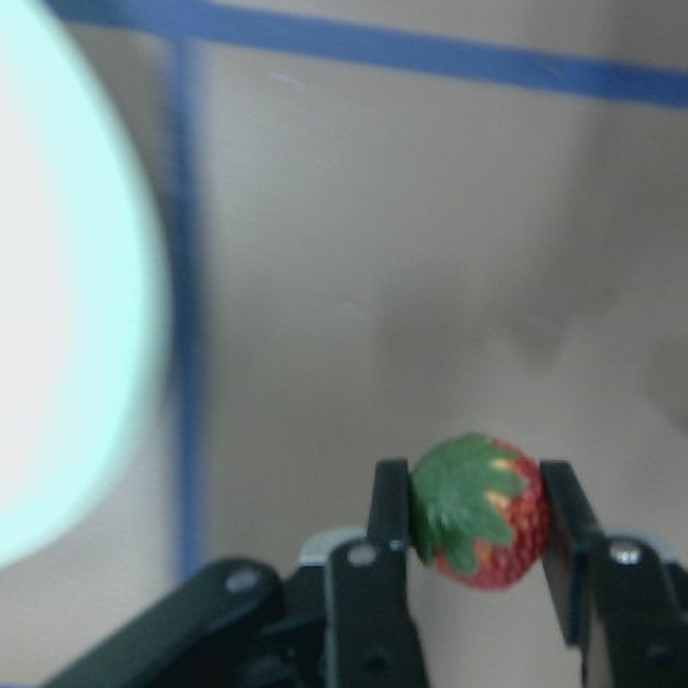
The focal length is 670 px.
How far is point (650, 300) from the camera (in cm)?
21.0
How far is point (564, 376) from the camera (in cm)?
21.6
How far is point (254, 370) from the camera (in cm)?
20.9
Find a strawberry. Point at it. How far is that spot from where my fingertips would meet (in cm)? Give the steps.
Where the fingertips would meet: at (475, 504), depth ≈ 15.9 cm
Strawberry: at (480, 515), depth ≈ 13.0 cm
Forward = object depth - fingertip depth = 13.0 - 15.9 = -2.9 cm
Right of the fingertips ≈ -0.1 cm
Down from the fingertips ≈ -0.5 cm
Straight-line distance = √(forward² + right² + down²) = √((-2.9)² + (-0.1)² + (-0.5)²) = 2.9 cm
